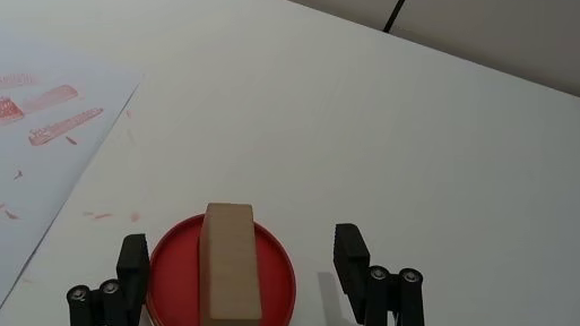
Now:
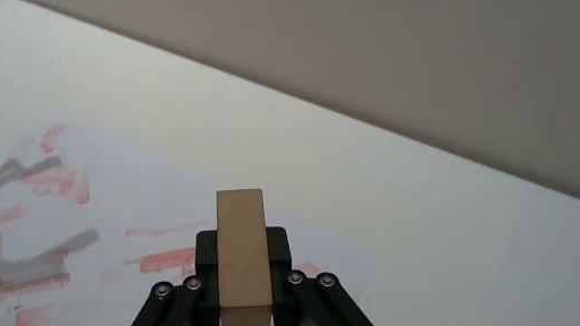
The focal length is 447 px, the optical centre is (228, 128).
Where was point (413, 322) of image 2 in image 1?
[174, 135]
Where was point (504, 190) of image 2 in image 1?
[280, 15]
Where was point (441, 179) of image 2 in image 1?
[220, 6]
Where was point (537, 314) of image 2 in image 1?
[294, 116]
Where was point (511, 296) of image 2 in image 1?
[273, 103]
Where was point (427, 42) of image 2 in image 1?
out of view
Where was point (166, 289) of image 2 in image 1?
on the gripper
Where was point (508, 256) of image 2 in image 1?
[275, 70]
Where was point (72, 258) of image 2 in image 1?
out of view
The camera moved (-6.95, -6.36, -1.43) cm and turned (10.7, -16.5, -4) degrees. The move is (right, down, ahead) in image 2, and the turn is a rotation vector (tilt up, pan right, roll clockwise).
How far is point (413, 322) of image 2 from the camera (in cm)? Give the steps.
Match in image 1: (174, 135)
Lens distortion: small
Corrected for the turn = (174, 135) rotated by (-10.7, 16.5, 4) degrees = (301, 221)
Shift in x = 301 - 413 = -112 px
Pixels from centre = 301 - 228 = 73 px
Depth = (focal length × move right - pixels from centre × move ahead) / shift = (447 × (-6.95) - 73 × (-1.43)) / (-112) = (-3106.65 - (-104.39)) / (-112) = -3002.26 / (-112) = 26.8 cm
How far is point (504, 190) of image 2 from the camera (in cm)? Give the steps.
Match in image 1: (280, 15)
Lens distortion: small
Corrected for the turn = (280, 15) rotated by (-10.7, 16.5, 4) degrees = (421, 104)
Shift in y = 104 - 190 = -86 px
Pixels from centre = 104 - 128 = -24 px
Depth = (focal length × move down - pixels from centre × move ahead) / shift = (447 × (-6.36) - (-24) × (-1.43)) / (-86) = (-2842.92 - 34.32) / (-86) = -2877.24 / (-86) = 33.5 cm
